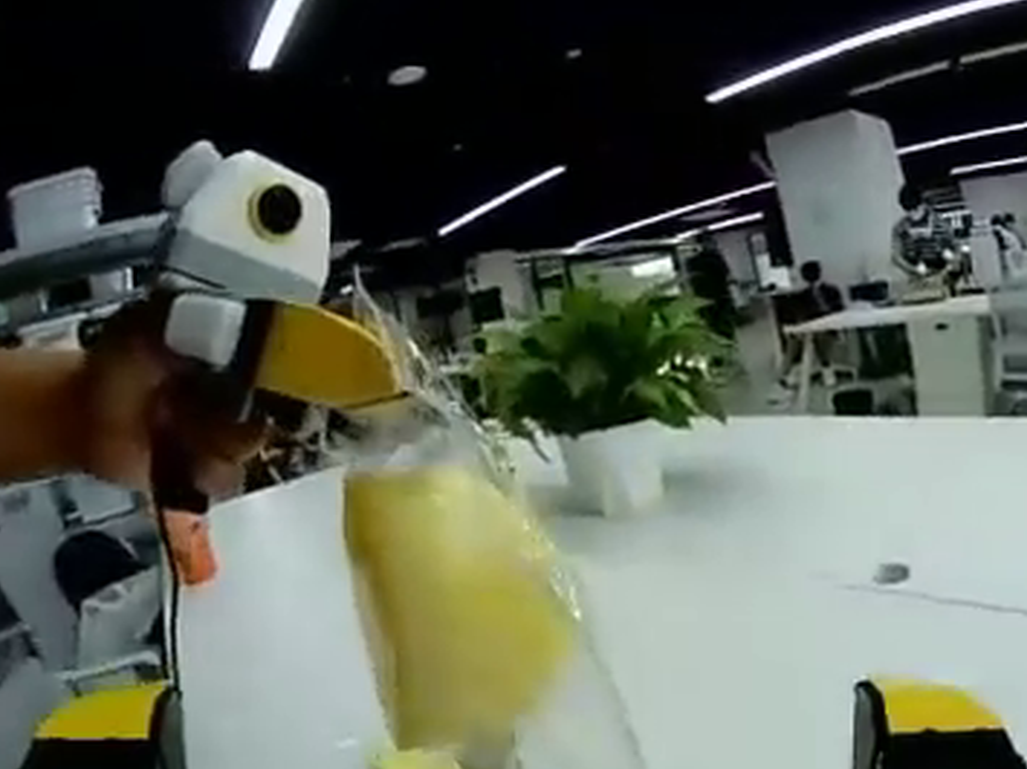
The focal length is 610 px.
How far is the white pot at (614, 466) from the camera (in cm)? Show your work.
Real size ≈ 13.4 cm
Edges: (569, 481), (660, 463)
Size in the image = √((660 − 569)² + (481 − 463)²) = 93 px
Distance = focal length × real size ÷ size in the image = 610 × 13.4 ÷ 93 = 87.9 cm
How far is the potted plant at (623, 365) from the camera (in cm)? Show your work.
Real size ≈ 26.4 cm
Edges: (559, 434), (686, 299)
Size in the image = √((686 − 559)² + (434 − 299)²) = 185 px
Distance = focal length × real size ÷ size in the image = 610 × 26.4 ÷ 185 = 87.0 cm
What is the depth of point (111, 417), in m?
0.24
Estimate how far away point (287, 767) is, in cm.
40.9
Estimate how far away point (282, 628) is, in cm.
69.0
